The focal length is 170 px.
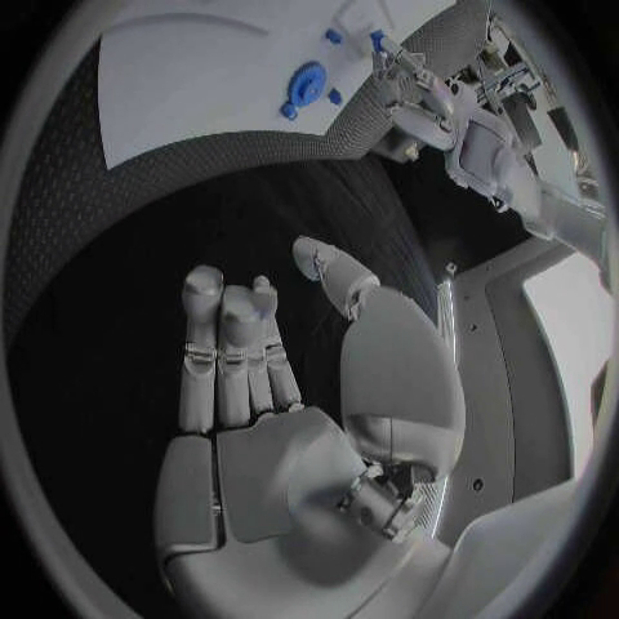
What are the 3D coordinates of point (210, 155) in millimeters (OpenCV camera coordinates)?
(-129, -168, 181)

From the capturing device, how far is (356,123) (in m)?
0.358

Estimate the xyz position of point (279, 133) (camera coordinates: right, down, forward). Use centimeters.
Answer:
(-4.4, -24.2, 23.9)

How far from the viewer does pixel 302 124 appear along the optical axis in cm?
25.0

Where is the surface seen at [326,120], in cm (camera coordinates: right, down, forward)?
(4.6, -31.5, 28.0)

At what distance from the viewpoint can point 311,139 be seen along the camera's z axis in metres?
0.321

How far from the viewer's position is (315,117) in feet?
0.833

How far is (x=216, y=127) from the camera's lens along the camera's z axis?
148mm

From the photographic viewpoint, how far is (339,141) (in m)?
0.408

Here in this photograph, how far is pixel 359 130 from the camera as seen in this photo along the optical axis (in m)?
0.411

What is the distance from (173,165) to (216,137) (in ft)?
0.199

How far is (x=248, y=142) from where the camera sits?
0.696ft

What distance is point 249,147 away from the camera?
0.224 metres
